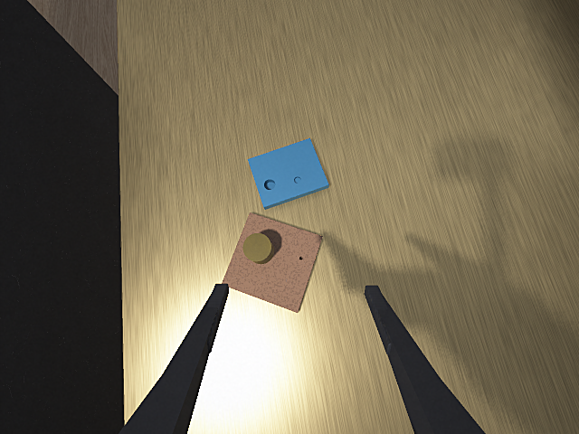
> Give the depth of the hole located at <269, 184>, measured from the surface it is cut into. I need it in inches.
0.4
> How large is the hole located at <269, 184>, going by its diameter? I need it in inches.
0.6
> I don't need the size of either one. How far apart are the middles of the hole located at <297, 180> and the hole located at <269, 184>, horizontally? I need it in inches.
1.4
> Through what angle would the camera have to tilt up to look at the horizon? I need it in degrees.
75
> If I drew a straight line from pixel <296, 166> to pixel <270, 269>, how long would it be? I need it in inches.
5.3
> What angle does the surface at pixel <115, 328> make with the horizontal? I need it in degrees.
90
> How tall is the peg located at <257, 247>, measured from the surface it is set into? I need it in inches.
1.2
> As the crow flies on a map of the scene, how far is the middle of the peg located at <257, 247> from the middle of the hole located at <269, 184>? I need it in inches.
3.3
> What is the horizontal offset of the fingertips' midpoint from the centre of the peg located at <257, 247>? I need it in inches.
2.7
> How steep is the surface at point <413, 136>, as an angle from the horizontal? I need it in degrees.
0
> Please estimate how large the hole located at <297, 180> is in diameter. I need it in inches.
0.4
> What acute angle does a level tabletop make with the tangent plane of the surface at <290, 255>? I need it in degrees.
0
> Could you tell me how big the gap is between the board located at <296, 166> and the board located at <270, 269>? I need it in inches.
0.4
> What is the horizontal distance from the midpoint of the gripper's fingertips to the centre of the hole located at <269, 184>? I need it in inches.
5.4
